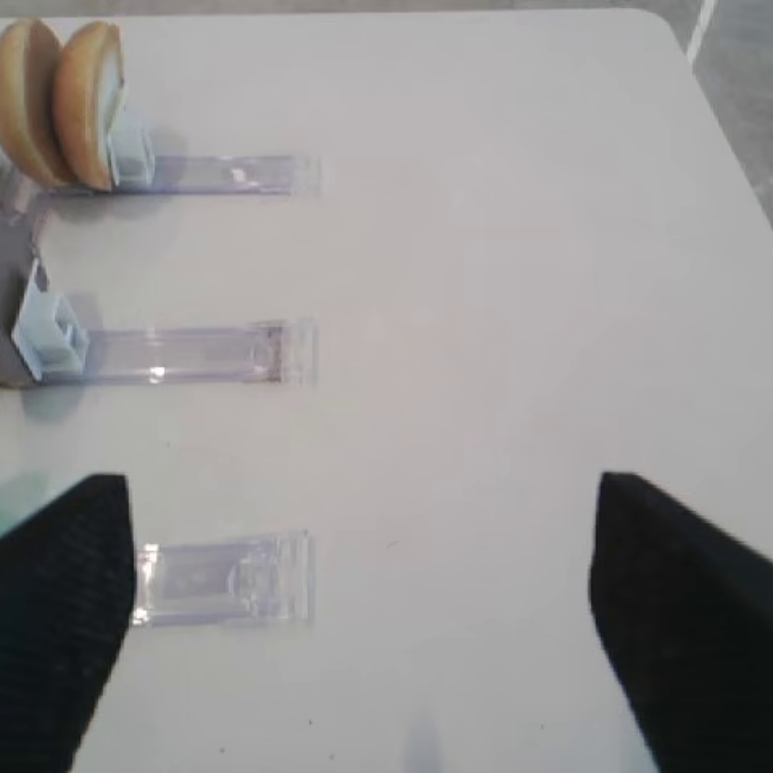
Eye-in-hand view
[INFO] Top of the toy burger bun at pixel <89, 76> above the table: 0.093 m
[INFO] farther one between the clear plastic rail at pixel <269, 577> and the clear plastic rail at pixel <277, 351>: The clear plastic rail at pixel <277, 351>
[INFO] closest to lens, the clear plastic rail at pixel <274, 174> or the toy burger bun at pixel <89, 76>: The toy burger bun
